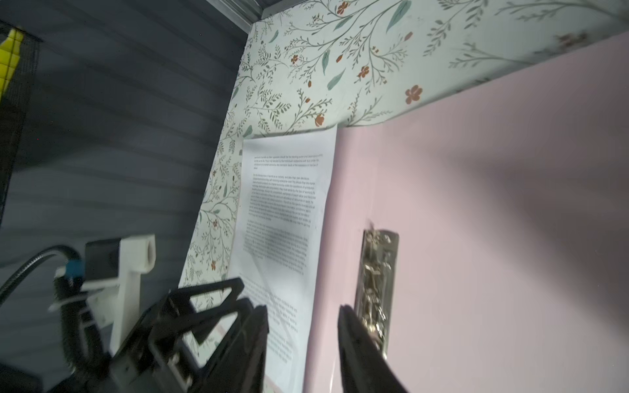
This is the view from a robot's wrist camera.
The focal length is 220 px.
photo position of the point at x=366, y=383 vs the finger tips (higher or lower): lower
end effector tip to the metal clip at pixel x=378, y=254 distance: 138 mm
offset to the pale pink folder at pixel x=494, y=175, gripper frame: 143 mm to the right; 25 mm up; 86 mm forward
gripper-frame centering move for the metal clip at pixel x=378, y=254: 74 mm to the right; 58 mm down
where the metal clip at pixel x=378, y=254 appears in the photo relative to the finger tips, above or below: above
